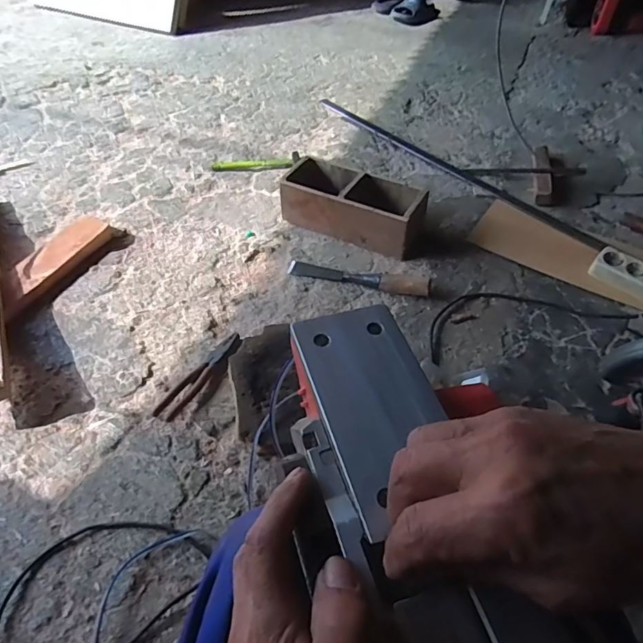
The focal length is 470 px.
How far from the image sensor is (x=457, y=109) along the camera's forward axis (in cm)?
145.9

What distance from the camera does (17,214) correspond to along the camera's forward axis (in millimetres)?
1098

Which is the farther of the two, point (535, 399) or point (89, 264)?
point (89, 264)

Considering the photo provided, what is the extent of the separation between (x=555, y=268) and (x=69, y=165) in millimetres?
1221

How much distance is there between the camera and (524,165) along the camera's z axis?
1.230 m

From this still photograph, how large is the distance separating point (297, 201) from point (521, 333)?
20.75 inches

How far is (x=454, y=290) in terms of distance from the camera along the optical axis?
93.3cm

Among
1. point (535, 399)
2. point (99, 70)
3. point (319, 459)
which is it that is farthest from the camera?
point (99, 70)

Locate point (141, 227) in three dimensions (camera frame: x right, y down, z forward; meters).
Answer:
(-0.413, -0.215, 1.081)

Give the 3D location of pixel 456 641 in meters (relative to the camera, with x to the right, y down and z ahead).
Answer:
(0.063, 0.150, 0.219)

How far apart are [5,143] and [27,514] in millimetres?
1134

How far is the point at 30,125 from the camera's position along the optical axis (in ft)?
4.568

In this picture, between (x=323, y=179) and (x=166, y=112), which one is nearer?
(x=323, y=179)

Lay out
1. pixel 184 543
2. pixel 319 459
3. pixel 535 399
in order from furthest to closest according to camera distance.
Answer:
1. pixel 535 399
2. pixel 184 543
3. pixel 319 459

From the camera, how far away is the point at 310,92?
1.557 metres

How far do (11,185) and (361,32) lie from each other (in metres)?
1.426

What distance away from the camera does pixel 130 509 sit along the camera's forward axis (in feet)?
2.113

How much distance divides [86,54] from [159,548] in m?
1.819

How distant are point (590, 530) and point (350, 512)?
0.400 ft

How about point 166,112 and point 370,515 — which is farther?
point 166,112

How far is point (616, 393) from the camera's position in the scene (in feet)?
2.519

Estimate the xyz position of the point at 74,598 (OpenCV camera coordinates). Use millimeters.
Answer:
(-308, 345, 576)

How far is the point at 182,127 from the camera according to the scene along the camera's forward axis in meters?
1.385
